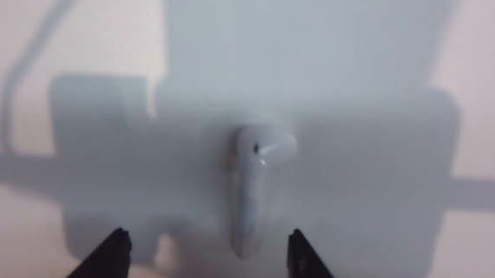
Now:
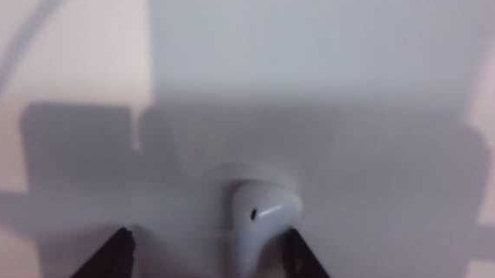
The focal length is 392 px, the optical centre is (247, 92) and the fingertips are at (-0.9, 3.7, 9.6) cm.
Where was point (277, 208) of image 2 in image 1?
[275, 146]
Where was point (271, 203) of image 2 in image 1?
[270, 140]
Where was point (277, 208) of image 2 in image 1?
[275, 146]
